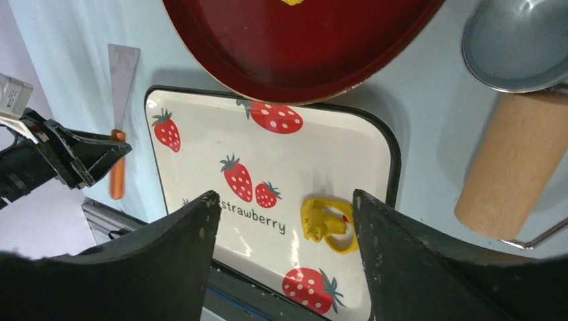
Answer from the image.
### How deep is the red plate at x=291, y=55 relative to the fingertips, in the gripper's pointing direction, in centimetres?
Approximately 16.3 cm

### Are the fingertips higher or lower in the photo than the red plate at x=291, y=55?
Lower

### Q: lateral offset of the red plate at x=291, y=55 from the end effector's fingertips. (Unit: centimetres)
0.5 cm to the right

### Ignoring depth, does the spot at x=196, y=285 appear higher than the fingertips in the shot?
No

